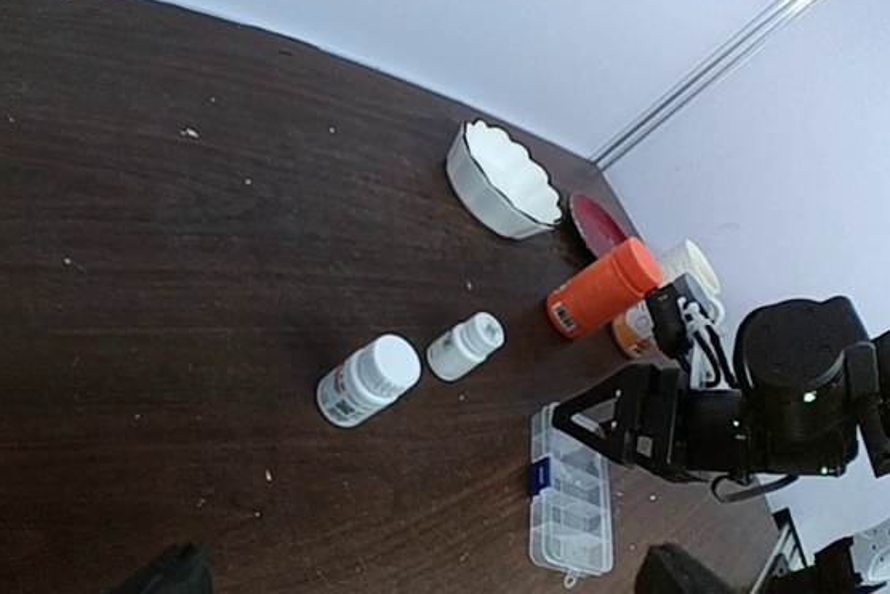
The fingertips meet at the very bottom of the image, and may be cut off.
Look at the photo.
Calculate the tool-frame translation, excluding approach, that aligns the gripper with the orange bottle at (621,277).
Right: 0.173 meters; down: 0.080 meters.

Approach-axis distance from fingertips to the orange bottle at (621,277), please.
Approx. 0.362 meters.

